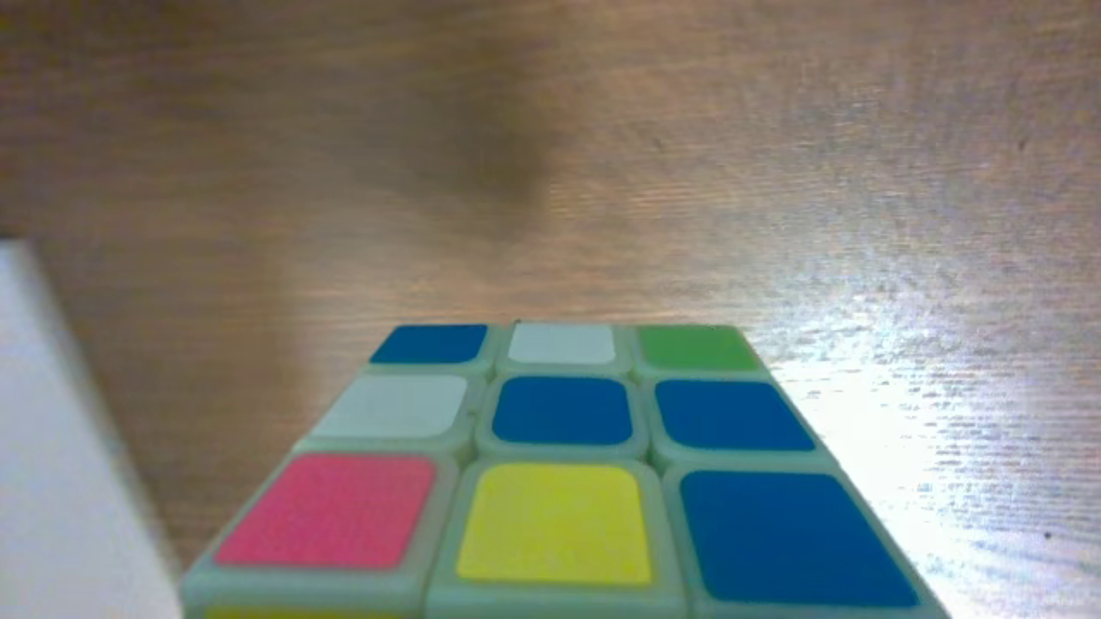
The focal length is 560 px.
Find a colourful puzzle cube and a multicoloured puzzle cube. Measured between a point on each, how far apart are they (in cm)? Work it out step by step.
Colourful puzzle cube: pixel (556, 551), depth: about 5.2 cm
Multicoloured puzzle cube: pixel (547, 471), depth: about 6.2 cm
Difference in the image plane: about 0.4 cm
Depth difference = 6.2 - 5.2 = 1.0 cm
Straight-line distance = sqrt(difference in the image plane^2 + depth difference^2) = sqrt(0.4^2 + 1.0^2) = 1.1 cm
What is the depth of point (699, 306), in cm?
15.6
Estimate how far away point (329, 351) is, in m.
0.175
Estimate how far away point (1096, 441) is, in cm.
16.0
